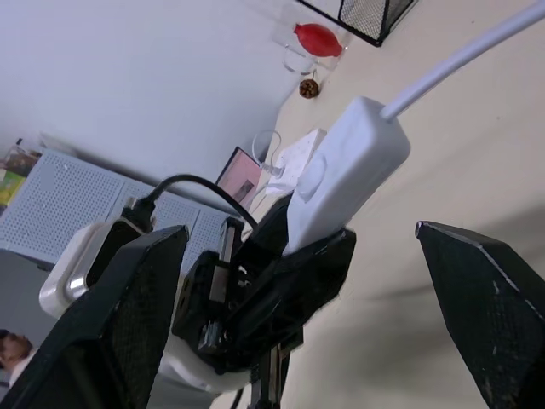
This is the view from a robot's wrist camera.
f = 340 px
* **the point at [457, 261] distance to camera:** 80 millimetres
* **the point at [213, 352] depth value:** 140 millimetres
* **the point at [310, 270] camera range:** 107 millimetres
